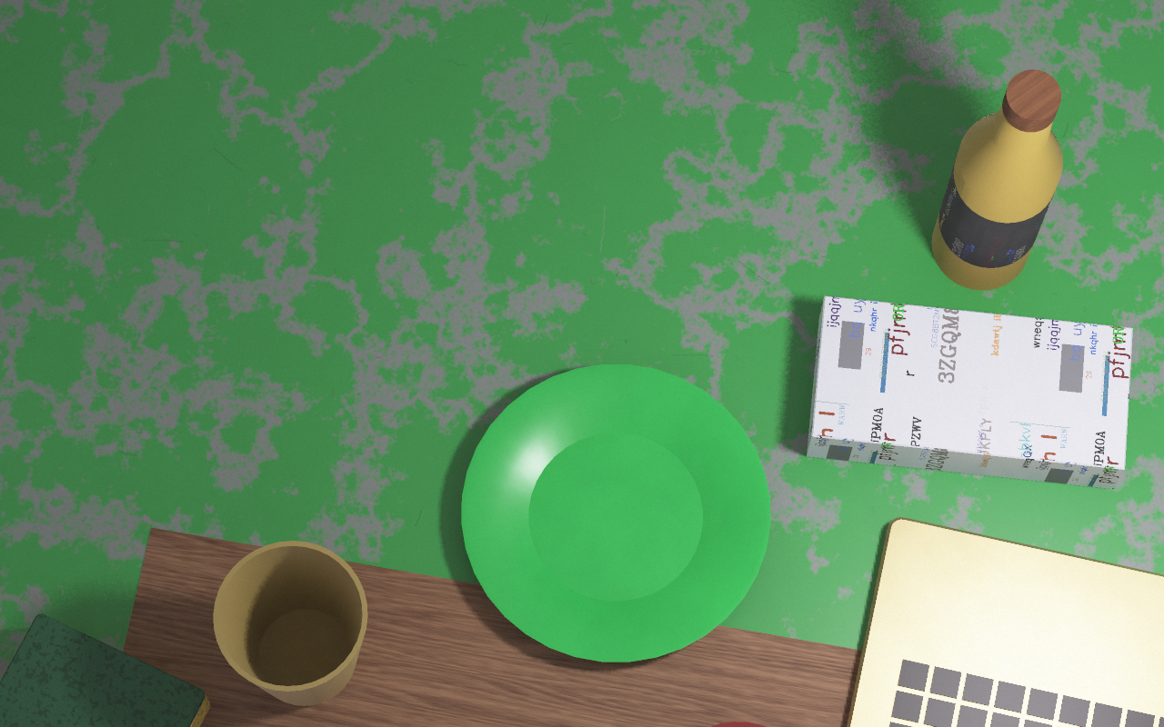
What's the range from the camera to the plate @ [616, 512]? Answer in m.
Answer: About 1.82 metres from the camera.
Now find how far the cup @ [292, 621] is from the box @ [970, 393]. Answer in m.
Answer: Straight line: 0.42 metres.
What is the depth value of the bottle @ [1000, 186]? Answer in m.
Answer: Close to 1.72 metres.
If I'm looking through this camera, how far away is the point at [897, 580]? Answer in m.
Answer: Somewhere near 1.80 metres.
